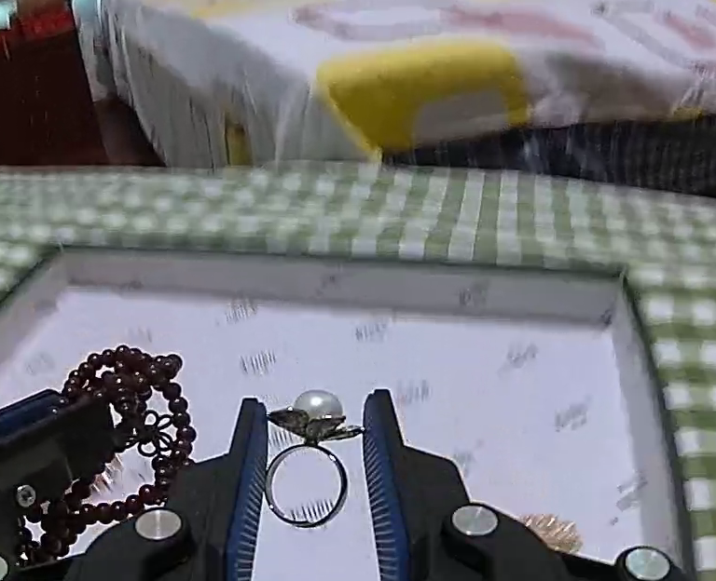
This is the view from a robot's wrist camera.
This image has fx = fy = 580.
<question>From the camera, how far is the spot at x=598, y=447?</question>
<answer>222 mm</answer>
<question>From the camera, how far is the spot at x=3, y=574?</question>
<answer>61 mm</answer>
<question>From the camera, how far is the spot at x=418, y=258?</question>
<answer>287 mm</answer>
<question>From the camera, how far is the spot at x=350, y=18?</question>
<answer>659 mm</answer>
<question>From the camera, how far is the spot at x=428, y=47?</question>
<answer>515 mm</answer>
